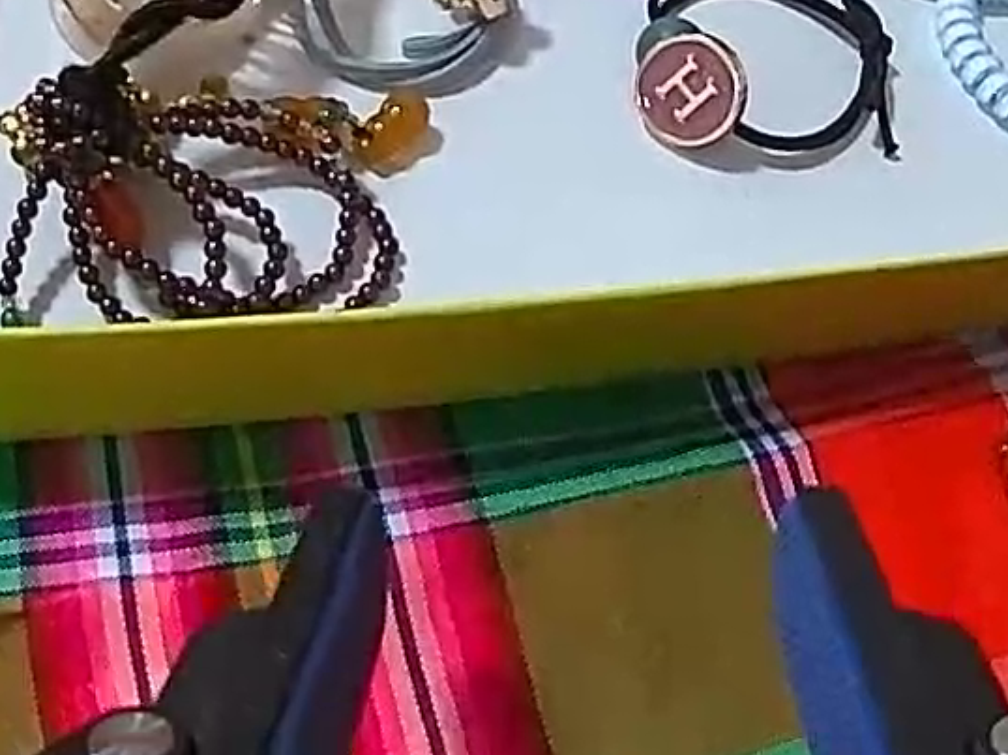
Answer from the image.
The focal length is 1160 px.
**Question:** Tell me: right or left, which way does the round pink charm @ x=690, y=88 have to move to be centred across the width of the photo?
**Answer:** left

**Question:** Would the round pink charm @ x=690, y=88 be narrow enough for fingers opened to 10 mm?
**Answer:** no

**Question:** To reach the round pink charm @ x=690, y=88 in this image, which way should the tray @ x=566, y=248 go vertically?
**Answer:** up

